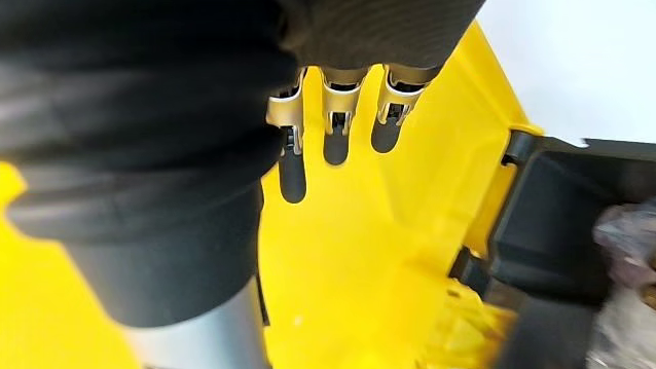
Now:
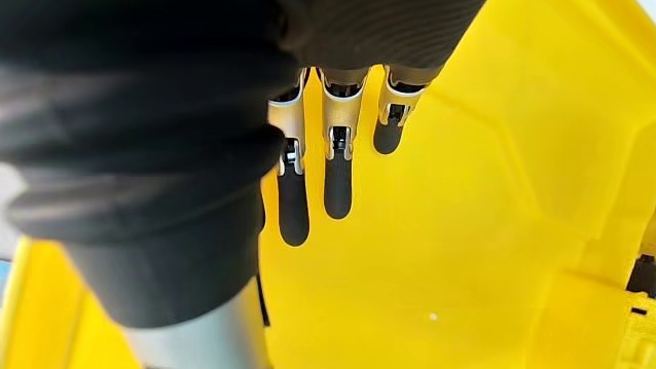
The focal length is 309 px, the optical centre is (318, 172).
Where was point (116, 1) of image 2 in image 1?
on the gripper
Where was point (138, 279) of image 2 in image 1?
on the gripper
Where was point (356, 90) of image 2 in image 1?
on the gripper
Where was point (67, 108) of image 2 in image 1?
on the gripper
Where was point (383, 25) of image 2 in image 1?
on the gripper
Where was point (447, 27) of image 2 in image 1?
on the gripper
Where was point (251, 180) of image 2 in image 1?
on the gripper
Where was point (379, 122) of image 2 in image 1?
on the gripper
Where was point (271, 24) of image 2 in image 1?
on the gripper
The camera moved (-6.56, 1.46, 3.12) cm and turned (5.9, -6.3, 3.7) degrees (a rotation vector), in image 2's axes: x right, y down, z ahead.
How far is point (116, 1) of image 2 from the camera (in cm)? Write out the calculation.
In image 1: it moves with the camera, so can't triangulate
Depth ≈ 4.0 cm
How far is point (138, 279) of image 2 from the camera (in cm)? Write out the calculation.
In image 1: it moves with the camera, so can't triangulate
Depth ≈ 5.5 cm
